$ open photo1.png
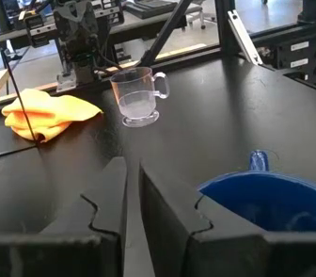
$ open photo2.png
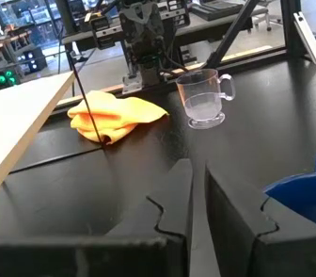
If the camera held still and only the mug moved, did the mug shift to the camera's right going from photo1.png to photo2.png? Yes
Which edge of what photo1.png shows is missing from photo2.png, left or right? Right
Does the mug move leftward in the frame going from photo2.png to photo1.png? Yes
